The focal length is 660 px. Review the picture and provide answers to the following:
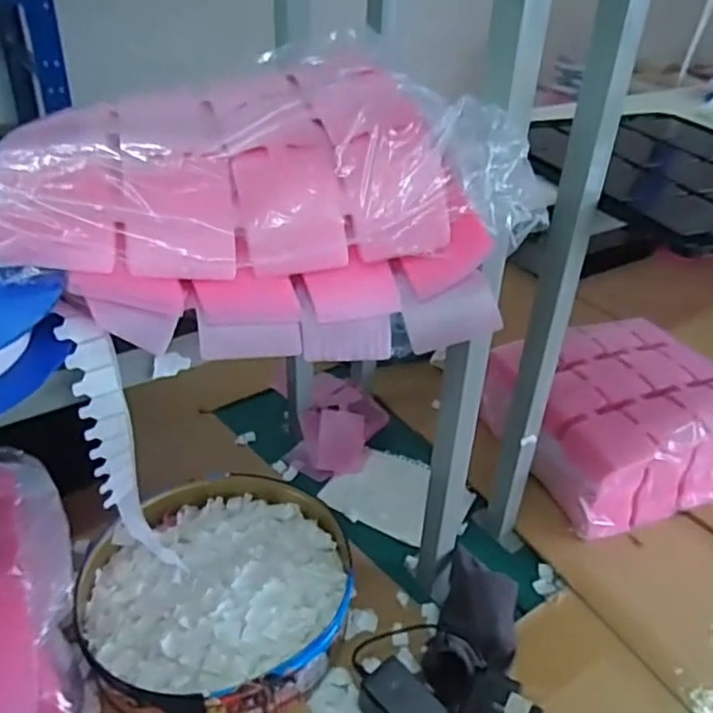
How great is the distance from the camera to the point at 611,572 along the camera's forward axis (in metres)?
0.85

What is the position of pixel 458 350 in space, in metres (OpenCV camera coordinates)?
(0.096, -0.006, 0.621)

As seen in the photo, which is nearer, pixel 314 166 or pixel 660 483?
pixel 314 166

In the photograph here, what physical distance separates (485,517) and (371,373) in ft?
0.99

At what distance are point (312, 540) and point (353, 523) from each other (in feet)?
0.33

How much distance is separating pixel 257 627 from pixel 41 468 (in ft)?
0.97

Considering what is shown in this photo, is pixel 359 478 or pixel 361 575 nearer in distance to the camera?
pixel 361 575

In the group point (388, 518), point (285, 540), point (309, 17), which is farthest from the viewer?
point (388, 518)

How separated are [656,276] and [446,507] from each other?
107.5 cm

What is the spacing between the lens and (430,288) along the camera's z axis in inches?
20.27

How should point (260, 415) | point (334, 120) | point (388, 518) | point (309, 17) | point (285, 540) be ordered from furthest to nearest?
1. point (260, 415)
2. point (388, 518)
3. point (285, 540)
4. point (309, 17)
5. point (334, 120)

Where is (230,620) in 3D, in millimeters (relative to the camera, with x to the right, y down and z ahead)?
(-135, 282, 710)

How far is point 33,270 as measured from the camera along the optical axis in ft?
1.32

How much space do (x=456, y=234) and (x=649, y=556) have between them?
0.59 metres

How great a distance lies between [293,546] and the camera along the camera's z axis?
81.2 cm

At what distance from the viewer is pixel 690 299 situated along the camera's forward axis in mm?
1553

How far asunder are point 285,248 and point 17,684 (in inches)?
16.44

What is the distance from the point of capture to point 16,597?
0.58m

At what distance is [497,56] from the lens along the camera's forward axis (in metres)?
0.48

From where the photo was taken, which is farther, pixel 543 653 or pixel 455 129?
pixel 543 653

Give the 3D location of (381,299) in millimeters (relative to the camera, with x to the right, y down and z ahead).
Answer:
(19, -44, 507)

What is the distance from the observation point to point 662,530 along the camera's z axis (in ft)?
2.96

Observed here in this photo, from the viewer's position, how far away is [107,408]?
0.45 m
